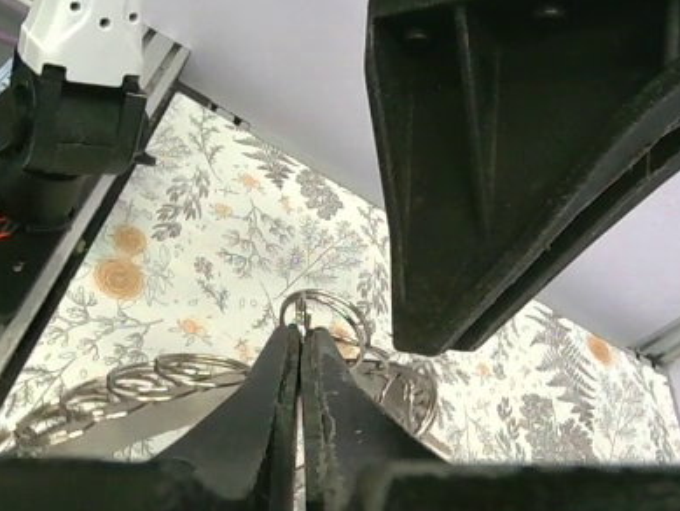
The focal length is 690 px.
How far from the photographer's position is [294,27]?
708mm

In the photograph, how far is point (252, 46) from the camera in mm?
729

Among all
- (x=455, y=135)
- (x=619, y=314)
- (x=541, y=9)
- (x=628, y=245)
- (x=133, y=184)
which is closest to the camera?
(x=541, y=9)

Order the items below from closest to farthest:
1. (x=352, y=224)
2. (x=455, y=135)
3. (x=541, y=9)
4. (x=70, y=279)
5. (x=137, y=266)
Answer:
(x=541, y=9) < (x=455, y=135) < (x=70, y=279) < (x=137, y=266) < (x=352, y=224)

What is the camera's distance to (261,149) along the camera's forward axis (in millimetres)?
713

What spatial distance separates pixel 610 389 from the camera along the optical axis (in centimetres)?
80.9

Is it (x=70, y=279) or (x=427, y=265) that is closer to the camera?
(x=427, y=265)

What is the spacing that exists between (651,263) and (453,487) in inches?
35.86

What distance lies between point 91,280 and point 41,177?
0.092 metres

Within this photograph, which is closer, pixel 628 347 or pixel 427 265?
pixel 427 265

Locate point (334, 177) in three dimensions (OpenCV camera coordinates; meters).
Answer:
(-0.007, -0.094, 0.831)

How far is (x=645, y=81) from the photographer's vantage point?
131 millimetres

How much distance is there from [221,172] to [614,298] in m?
0.552

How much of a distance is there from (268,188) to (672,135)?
0.558m

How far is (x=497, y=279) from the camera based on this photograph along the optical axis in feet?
0.494

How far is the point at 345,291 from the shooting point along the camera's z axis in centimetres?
65.4

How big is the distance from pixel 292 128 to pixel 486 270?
0.662 meters

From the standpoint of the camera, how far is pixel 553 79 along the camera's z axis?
0.465 feet

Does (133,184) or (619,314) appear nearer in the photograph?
(133,184)

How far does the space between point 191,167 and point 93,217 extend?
0.125 metres

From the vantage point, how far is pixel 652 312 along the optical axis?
0.918 meters

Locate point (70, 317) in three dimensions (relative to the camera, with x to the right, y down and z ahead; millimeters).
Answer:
(-192, 44, 477)

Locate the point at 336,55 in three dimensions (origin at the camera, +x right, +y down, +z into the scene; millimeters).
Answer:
(-4, -212, 724)
